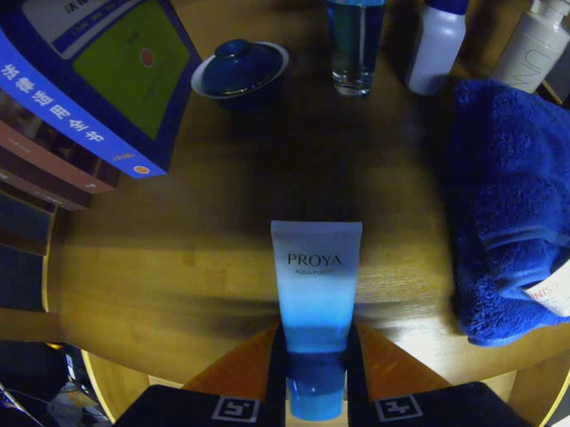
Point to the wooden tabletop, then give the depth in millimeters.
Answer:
(178,276), 190 millimeters

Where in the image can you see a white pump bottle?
[535, 34]

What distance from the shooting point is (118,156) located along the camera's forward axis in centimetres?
18.3

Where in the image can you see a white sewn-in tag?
(566, 285)

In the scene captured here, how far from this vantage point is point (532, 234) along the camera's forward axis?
7.9 centimetres

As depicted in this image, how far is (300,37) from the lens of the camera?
24.8 centimetres

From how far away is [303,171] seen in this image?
0.647 feet

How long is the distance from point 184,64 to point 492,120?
27.3 centimetres

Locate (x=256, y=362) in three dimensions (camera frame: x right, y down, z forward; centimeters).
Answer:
(-1.4, 7.0, 9.7)

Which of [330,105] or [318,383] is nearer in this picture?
[318,383]

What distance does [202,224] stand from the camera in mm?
200

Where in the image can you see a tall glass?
(354, 25)

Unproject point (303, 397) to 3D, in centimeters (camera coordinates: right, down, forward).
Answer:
(0.6, 11.1, 11.3)

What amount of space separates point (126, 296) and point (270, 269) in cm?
12.9

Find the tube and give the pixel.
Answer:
(316, 301)

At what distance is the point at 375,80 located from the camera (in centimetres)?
21.4

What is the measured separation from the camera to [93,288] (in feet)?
0.655

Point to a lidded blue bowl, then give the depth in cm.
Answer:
[239, 71], 18.8 cm

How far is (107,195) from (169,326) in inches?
5.97

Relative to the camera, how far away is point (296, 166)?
199 mm

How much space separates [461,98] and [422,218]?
3.81 inches

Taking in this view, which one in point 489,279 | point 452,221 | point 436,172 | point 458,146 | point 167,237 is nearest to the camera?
point 489,279

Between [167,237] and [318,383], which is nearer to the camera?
[318,383]
